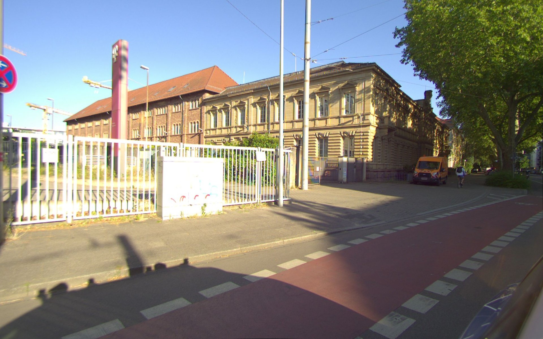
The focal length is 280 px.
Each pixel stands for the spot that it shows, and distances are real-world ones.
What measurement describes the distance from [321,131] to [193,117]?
21901mm

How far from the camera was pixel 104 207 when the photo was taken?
23.0 feet

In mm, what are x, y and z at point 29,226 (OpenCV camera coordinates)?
(-4822, 1179, 5683)

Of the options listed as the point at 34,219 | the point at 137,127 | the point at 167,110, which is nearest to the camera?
the point at 34,219

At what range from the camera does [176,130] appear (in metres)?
45.6

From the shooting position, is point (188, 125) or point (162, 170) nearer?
point (162, 170)

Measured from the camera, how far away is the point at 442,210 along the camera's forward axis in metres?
10.1

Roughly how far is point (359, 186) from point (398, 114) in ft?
64.1

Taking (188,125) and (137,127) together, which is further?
(137,127)

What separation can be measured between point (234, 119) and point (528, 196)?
29.4 m

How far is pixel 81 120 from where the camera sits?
231 ft

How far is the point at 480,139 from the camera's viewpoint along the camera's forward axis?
239ft

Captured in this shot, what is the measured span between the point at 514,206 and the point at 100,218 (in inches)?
582

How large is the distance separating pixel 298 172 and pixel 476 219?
9482 millimetres

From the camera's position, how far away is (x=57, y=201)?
6418 mm

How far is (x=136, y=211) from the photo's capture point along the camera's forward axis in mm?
7043

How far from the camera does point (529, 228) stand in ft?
23.4

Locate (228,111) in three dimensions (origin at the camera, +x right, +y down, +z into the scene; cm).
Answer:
(-518, -708, 3737)

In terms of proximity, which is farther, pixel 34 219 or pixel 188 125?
pixel 188 125

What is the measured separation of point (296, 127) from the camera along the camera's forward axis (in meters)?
30.4

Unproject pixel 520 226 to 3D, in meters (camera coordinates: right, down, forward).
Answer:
(6.60, 1.52, 7.35)

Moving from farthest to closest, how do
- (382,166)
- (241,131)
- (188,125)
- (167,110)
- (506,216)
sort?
(167,110)
(188,125)
(241,131)
(382,166)
(506,216)

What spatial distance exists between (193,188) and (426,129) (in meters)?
45.9
